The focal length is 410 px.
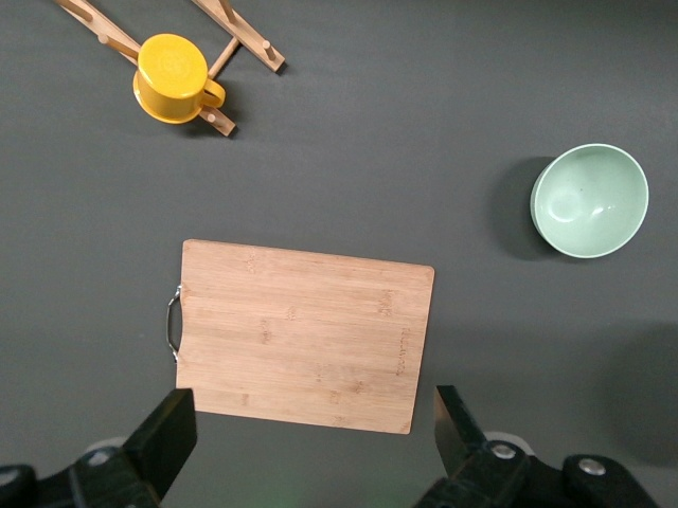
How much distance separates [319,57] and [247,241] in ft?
0.823

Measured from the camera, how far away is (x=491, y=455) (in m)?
0.104

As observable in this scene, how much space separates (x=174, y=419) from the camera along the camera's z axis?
0.132 metres

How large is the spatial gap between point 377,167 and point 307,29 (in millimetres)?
191

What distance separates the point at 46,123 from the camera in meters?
0.523

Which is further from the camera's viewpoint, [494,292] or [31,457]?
[31,457]

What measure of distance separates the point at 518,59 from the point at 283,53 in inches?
11.55

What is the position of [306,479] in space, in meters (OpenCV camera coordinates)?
(-0.052, 0.322, 0.592)

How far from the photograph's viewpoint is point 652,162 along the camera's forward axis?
1.718ft

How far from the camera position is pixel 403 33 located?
19.86 inches

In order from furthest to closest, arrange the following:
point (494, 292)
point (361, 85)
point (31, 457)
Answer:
1. point (31, 457)
2. point (494, 292)
3. point (361, 85)

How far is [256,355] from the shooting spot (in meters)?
0.556

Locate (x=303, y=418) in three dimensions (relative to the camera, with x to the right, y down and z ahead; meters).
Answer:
(-0.054, 0.223, 0.570)

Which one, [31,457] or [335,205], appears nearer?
[335,205]

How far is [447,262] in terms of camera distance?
0.545m

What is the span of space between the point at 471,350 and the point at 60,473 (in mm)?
525

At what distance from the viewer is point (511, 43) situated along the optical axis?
50.5 centimetres

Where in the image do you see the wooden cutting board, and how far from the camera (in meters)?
(302, 333), 0.551 meters
